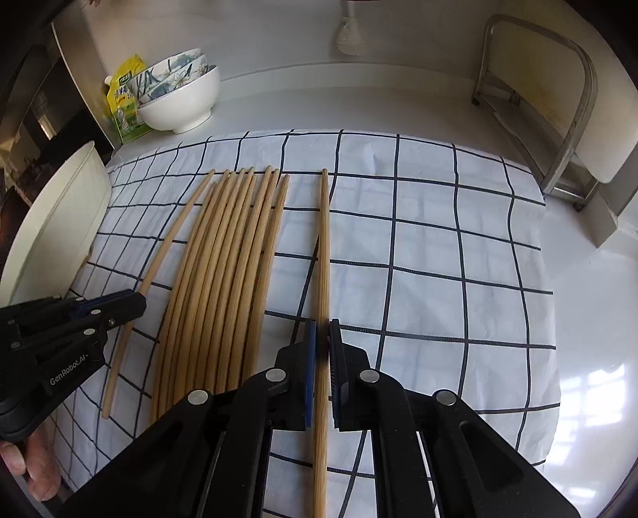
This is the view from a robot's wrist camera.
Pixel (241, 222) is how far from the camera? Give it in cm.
17
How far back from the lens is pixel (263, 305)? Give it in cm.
14
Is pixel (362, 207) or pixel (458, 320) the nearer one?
pixel (458, 320)
